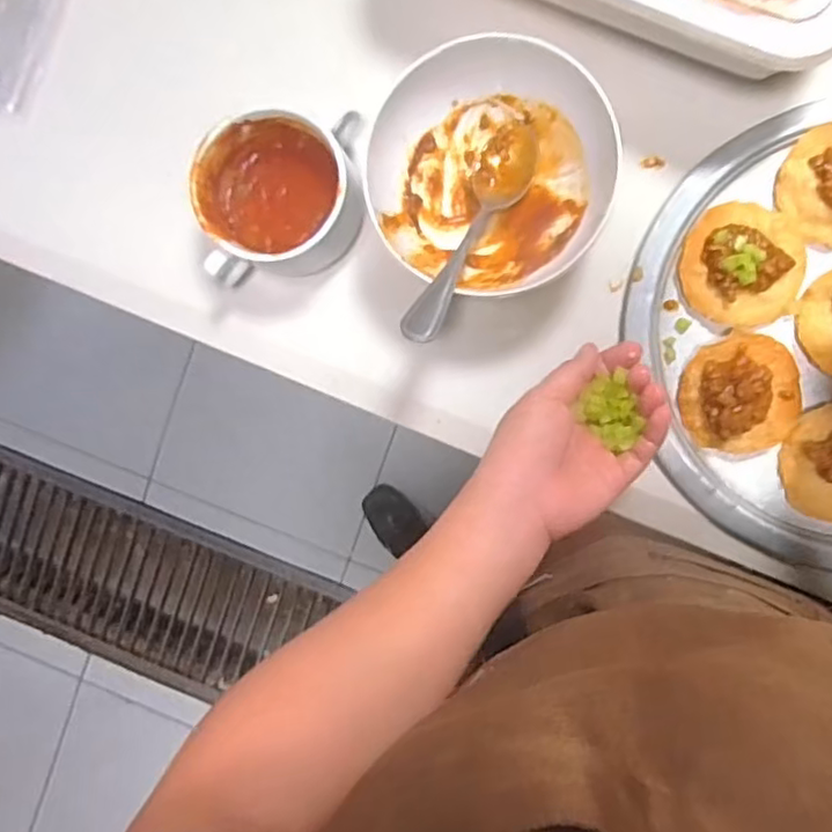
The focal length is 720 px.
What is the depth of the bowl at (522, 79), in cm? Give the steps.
Opposite edges: (491, 32), (491, 297)
Physical size ~ 17.4 cm
Apparent size = 297 - 32 = 265 px
Distance from the camera = focal length * physical size / apparent size = 720 * 17.4 / 265 = 47.3 cm
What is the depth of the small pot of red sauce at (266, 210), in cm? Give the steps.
Opposite edges: (278, 110), (278, 275)
Physical size ~ 11.3 cm
Apparent size = 275 - 110 = 165 px
Distance from the camera = focal length * physical size / apparent size = 720 * 11.3 / 165 = 49.3 cm
